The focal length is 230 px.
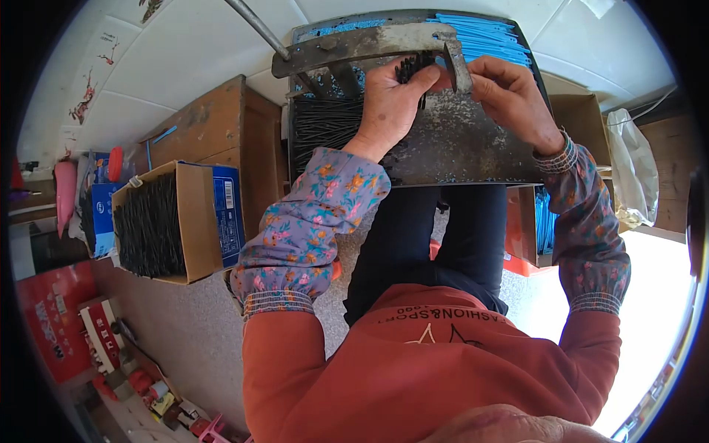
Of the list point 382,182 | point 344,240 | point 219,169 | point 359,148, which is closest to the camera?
point 359,148

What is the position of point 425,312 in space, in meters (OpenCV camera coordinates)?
(0.083, 0.106, 0.243)

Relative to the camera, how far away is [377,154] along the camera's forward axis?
0.235m

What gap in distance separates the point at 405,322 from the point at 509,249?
1.612 feet

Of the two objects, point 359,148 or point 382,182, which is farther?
point 382,182

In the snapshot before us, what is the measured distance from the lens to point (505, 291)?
0.885 meters

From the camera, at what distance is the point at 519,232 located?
0.473 meters

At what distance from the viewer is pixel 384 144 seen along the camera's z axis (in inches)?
8.76

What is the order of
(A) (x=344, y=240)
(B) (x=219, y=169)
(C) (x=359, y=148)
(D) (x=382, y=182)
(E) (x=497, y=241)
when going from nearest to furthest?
(C) (x=359, y=148), (D) (x=382, y=182), (B) (x=219, y=169), (E) (x=497, y=241), (A) (x=344, y=240)

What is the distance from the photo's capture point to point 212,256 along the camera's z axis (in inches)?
12.62

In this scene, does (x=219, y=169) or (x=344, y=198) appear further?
(x=219, y=169)

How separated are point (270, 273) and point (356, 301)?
26.9 cm

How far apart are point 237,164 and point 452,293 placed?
47.2 centimetres

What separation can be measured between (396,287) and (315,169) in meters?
0.269

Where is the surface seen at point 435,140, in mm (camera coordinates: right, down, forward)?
(110, -111, 284)

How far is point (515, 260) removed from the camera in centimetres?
63.9

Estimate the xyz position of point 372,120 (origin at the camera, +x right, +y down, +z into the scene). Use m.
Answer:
(0.017, -0.100, 0.209)

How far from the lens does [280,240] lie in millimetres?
246

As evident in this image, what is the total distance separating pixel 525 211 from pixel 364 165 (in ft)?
1.463

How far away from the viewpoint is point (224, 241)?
361 millimetres

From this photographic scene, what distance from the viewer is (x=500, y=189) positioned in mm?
374

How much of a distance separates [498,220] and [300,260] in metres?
0.379

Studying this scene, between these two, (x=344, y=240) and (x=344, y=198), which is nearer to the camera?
(x=344, y=198)
